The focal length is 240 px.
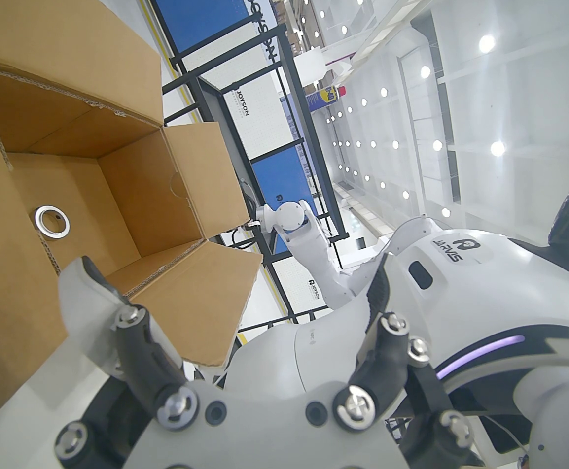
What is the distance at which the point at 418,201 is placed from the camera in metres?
5.59

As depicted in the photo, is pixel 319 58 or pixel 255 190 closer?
pixel 255 190

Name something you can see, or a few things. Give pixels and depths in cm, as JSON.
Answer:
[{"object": "box", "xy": [130, 179], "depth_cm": 44.9}]

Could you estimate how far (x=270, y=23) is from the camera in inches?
104.67

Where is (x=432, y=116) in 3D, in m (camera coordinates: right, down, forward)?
(2.836, -2.277, 4.654)

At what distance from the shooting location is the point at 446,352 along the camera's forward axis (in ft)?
0.98

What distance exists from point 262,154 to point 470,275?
307.0 cm

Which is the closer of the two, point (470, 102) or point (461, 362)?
point (461, 362)

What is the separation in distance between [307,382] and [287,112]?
318.1 centimetres

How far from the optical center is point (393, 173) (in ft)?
19.75

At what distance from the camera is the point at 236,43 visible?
2.66 m

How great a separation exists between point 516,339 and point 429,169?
588.0 cm

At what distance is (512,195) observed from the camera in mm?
3951

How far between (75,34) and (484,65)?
5.20 m

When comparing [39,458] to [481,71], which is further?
[481,71]

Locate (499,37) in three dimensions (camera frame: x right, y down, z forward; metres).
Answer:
(3.005, -2.754, 3.177)

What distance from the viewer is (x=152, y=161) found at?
443 mm

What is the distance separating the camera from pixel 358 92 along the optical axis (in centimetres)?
599.5
